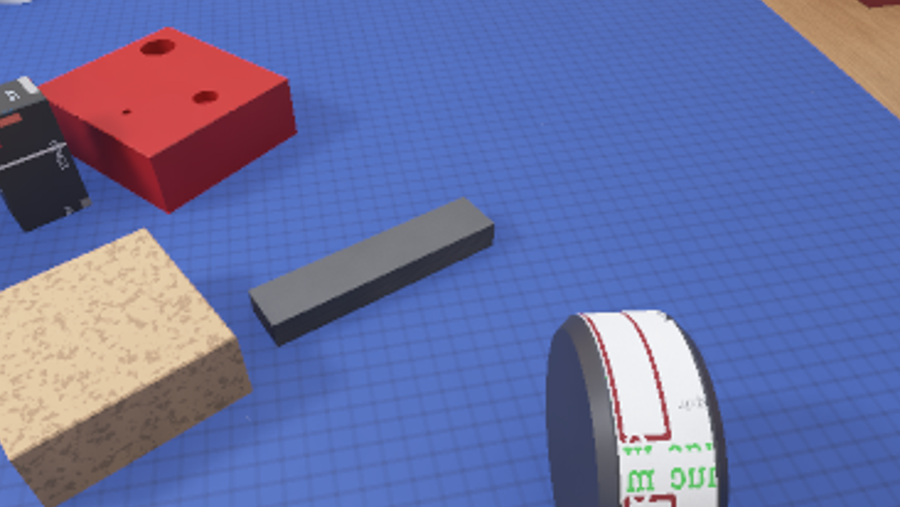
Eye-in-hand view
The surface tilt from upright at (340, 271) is 90°.
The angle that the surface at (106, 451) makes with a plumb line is 0°.
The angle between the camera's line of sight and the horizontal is 43°.
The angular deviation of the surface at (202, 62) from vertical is 90°.
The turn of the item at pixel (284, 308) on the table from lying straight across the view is 35°.
